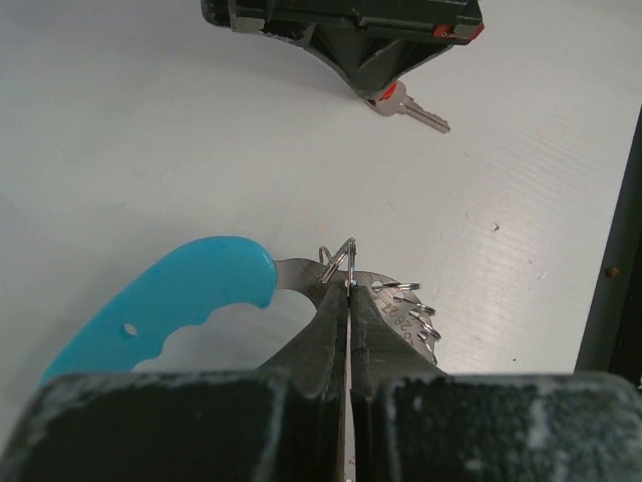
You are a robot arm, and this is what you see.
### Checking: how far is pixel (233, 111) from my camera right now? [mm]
243 mm.

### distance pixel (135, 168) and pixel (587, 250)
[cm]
25.8 cm.

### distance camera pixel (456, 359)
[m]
0.224 m.

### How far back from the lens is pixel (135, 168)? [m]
0.231 m.

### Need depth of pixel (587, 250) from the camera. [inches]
9.7 in.

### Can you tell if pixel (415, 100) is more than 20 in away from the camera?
No.

